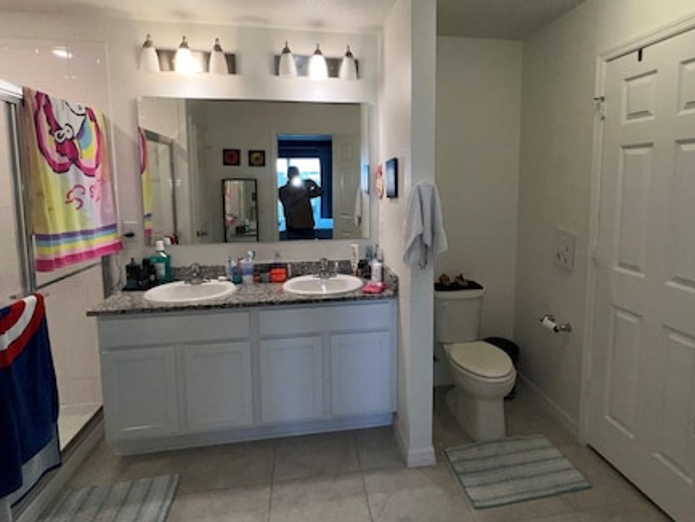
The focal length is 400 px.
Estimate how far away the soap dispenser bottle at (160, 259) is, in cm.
239.6
